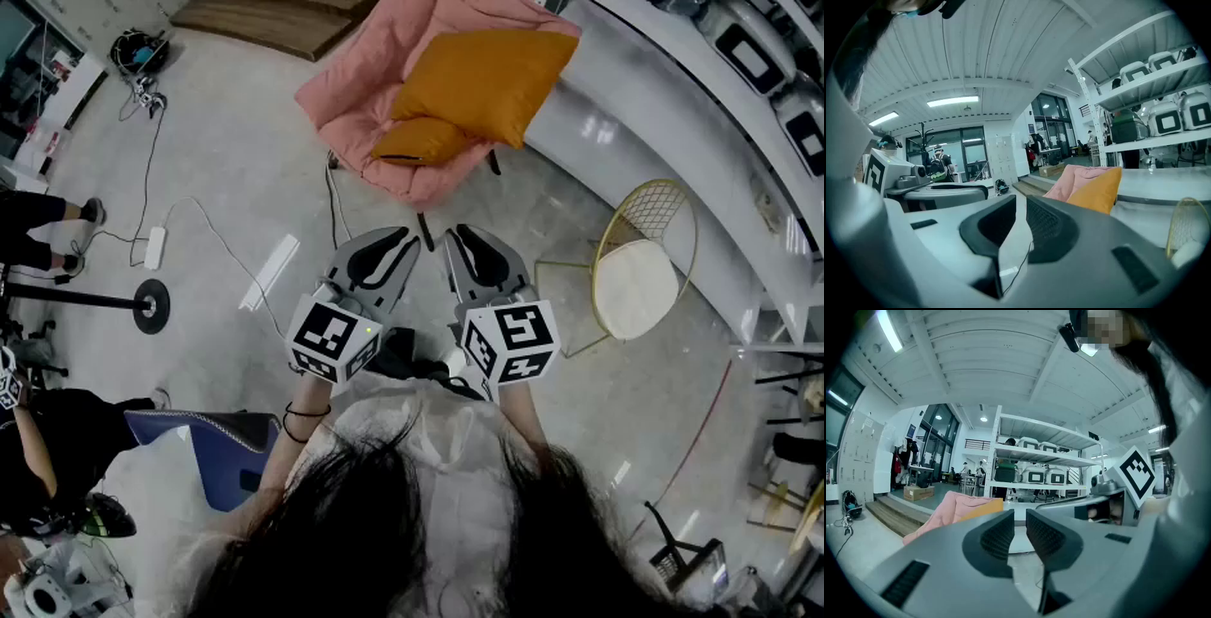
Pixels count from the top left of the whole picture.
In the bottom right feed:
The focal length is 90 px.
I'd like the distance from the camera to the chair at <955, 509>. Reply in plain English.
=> The chair at <955, 509> has a depth from the camera of 76 centimeters.
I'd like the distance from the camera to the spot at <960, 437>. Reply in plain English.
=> The spot at <960, 437> has a depth from the camera of 574 centimeters.
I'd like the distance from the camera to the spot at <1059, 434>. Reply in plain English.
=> The spot at <1059, 434> has a depth from the camera of 135 centimeters.
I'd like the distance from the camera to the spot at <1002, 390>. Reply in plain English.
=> The spot at <1002, 390> has a depth from the camera of 159 centimeters.
